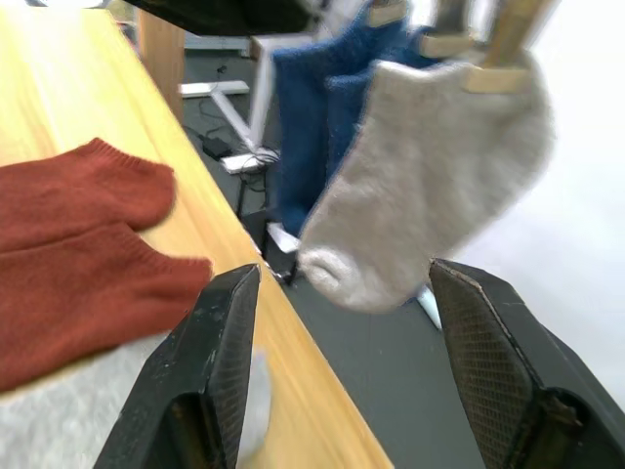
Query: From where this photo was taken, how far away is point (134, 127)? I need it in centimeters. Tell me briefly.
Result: The camera is separated from point (134, 127) by 34.8 centimeters.
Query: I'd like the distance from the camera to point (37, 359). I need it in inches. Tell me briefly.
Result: Relative to the camera, point (37, 359) sits at a depth of 7.8 inches.
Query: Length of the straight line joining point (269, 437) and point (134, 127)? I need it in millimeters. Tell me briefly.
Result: The segment joining point (269, 437) and point (134, 127) has a length of 288 millimeters.
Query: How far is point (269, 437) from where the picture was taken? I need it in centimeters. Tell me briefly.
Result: Looking through the camera, point (269, 437) is about 21.2 centimeters away.
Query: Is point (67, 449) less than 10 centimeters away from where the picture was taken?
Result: no
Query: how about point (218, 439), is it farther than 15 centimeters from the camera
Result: no
